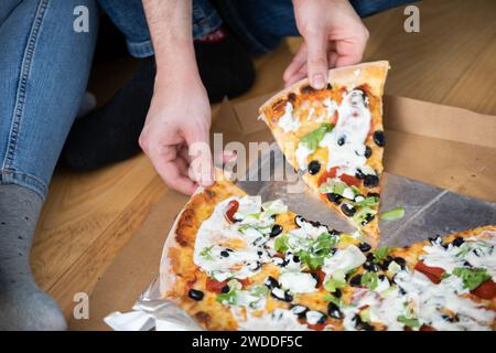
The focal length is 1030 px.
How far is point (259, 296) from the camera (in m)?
0.79
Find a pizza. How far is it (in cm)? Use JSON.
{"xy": [336, 138], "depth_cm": 91.0}
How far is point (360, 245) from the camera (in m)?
0.83
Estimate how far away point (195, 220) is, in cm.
85.0
